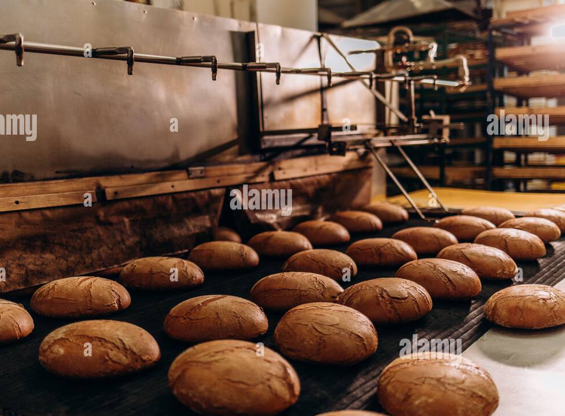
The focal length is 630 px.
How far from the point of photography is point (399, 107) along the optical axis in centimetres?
811

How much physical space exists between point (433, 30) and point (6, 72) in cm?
773

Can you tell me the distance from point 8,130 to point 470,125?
8.53 m

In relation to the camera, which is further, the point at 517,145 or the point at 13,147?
the point at 517,145

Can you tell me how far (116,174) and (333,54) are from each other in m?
2.67

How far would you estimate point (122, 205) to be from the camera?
146 inches

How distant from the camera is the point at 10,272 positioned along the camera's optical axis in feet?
10.3

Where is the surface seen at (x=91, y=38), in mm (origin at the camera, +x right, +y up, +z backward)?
(-1095, 969, -3601)

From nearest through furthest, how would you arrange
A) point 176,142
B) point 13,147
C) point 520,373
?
1. point 520,373
2. point 13,147
3. point 176,142

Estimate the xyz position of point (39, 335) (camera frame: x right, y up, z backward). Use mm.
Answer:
(-1025, -535, -2611)

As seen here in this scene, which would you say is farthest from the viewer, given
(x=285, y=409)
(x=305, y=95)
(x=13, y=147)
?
(x=305, y=95)

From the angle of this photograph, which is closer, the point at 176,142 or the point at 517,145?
the point at 176,142

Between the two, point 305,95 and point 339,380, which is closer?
point 339,380

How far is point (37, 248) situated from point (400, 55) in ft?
12.9

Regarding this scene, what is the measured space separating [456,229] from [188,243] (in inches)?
72.4

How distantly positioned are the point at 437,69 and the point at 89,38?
5966 millimetres

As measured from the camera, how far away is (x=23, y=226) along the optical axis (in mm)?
3237

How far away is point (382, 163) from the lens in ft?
15.6

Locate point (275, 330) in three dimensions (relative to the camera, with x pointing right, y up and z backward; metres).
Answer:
(-0.03, -0.47, -2.39)

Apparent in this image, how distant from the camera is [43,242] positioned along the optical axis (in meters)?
3.33

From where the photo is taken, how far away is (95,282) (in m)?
2.90

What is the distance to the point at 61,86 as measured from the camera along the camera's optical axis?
3445 mm

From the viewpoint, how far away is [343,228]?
453 cm
